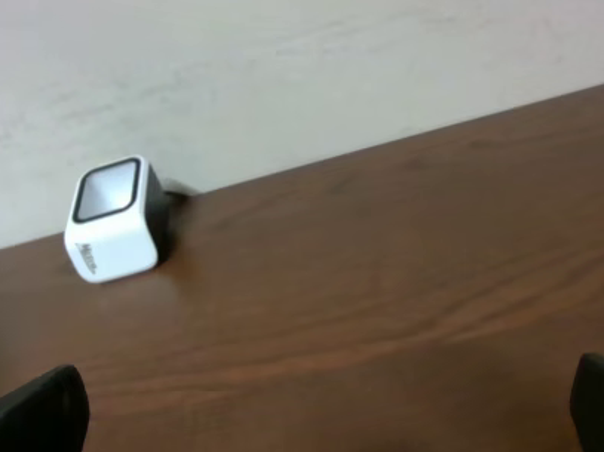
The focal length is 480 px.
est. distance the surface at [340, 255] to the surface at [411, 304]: 9.6cm
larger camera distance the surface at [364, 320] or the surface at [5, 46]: the surface at [5, 46]
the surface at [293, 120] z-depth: 58.6cm
